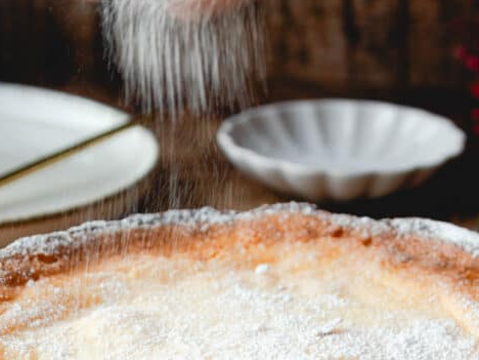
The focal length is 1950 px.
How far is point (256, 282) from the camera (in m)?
0.636
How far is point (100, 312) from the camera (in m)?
0.605
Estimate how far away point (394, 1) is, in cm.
99.5
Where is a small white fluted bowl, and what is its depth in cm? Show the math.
Location: (339, 148)
Endpoints: (219, 146), (463, 148)
Apparent size = sqrt((463 - 219)^2 + (148 - 146)^2) = 244 px
True size: about 10.5 cm
Distance from the camera = focal length * true size / apparent size = 1950 * 10.5 / 244 = 83.9 cm
